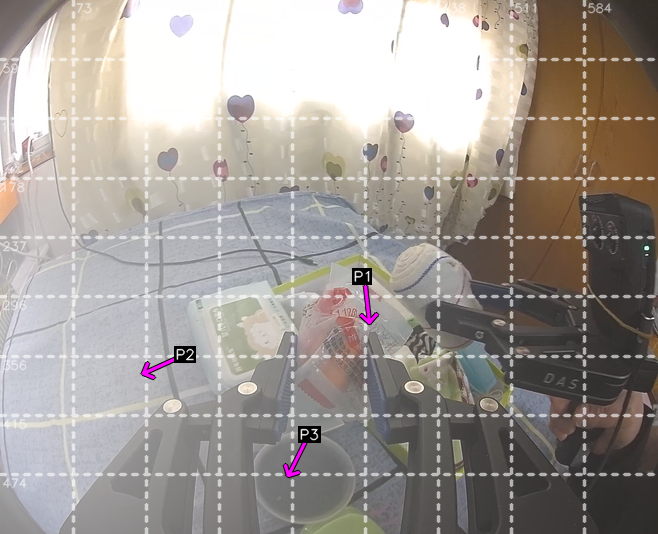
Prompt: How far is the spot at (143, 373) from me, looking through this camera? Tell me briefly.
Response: About 20.6 centimetres from the camera.

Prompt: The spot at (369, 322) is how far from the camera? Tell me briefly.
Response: Close to 12.5 centimetres.

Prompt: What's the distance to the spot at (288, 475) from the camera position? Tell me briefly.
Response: 12.9 centimetres from the camera.

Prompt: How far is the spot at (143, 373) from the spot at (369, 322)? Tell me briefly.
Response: roughly 24.9 centimetres

